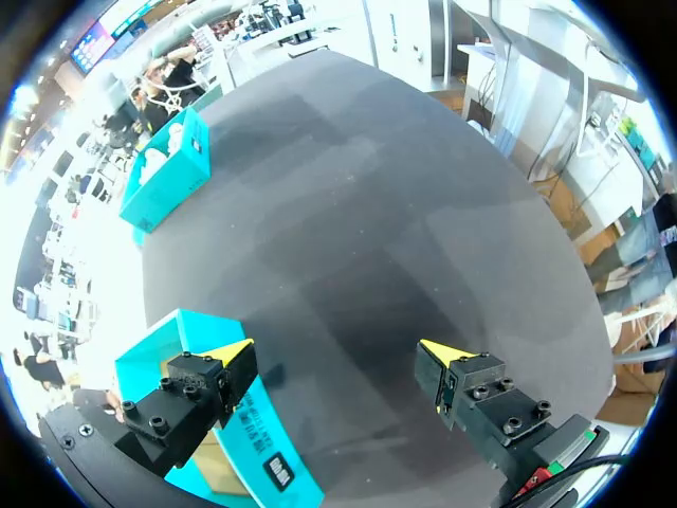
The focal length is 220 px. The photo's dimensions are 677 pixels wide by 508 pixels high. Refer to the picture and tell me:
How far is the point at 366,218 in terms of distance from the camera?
0.374 m

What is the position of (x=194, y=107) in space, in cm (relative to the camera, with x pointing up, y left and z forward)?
(89.2, 83.9, 88.8)

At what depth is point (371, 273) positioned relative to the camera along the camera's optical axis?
0.341m

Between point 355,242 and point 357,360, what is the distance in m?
0.184

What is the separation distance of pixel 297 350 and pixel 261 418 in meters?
0.126

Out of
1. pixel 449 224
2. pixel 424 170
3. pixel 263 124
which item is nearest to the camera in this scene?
pixel 449 224

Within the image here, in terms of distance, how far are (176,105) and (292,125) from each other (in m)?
1.412

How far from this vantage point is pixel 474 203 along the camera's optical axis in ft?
1.111

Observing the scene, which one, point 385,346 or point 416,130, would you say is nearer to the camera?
point 385,346

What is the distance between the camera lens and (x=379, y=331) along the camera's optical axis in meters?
0.310

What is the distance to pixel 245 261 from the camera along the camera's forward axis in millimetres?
399

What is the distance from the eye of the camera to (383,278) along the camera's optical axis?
334mm

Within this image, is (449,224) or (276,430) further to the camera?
(449,224)

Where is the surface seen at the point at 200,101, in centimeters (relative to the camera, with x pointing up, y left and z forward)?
(93.2, 80.4, 88.8)

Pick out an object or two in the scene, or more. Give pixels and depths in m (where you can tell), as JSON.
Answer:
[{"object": "empty blue-green box", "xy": [266, 450]}, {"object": "black table", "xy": [370, 212], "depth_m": 0.377}]

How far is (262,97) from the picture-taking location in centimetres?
63.5

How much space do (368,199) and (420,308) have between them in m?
0.206

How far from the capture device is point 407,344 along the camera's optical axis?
0.967ft
